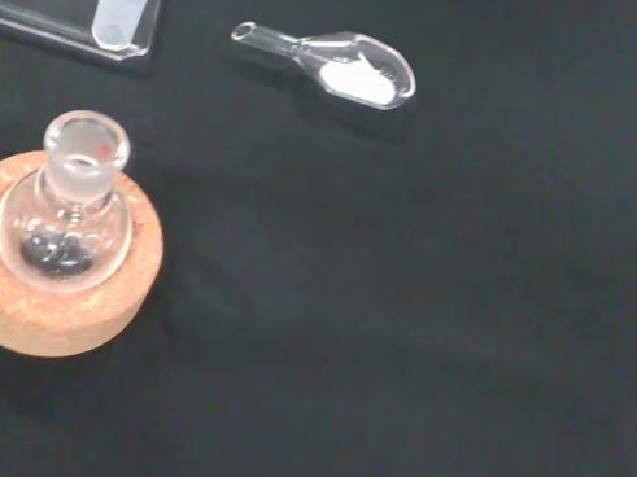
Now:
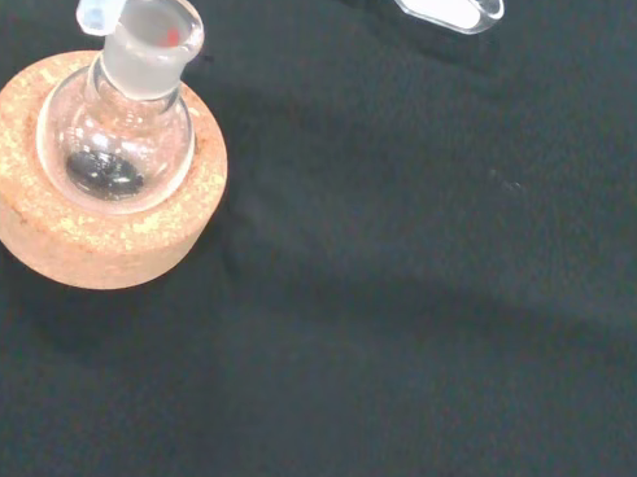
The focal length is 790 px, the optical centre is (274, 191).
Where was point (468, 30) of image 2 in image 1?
[385, 106]
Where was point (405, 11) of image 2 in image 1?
[328, 91]
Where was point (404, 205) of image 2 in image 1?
[325, 266]
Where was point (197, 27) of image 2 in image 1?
[125, 142]
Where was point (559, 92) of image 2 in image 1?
[467, 157]
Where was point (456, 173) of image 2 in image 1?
[372, 235]
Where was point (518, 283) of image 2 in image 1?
[427, 331]
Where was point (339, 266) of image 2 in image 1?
[266, 324]
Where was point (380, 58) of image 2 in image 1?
[305, 135]
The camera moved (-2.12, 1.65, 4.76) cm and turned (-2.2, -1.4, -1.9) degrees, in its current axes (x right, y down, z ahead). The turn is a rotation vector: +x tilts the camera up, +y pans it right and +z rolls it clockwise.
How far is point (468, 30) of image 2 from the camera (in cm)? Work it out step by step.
Same point in image 1: (385, 106)
Lens distortion: small
Corrected for the turn = (385, 106) rotated by (2.2, 1.4, 1.9) degrees = (409, 79)
Parallax in x = 409 − 468 = -59 px
Pixels from centre = 409 − 274 = 135 px
Depth = (focal length × move right − pixels from centre × move ahead) ÷ parallax = (790 × (-2.12) − 135 × 4.76) ÷ (-59) = (-1674.8 − 642.6) ÷ (-59) = -2317.4 ÷ (-59) = 39.3 cm
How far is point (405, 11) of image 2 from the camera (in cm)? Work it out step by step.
Same point in image 1: (328, 91)
Lens distortion: small
Corrected for the turn = (328, 91) rotated by (2.2, 1.4, 1.9) degrees = (352, 62)
Parallax in x = 352 − 405 = -53 px
Pixels from centre = 352 − 274 = 78 px
Depth = (focal length × move right − pixels from centre × move ahead) ÷ parallax = (790 × (-2.12) − 78 × 4.76) ÷ (-53) = (-1674.8 − 371.28) ÷ (-53) = -2046.08 ÷ (-53) = 38.6 cm
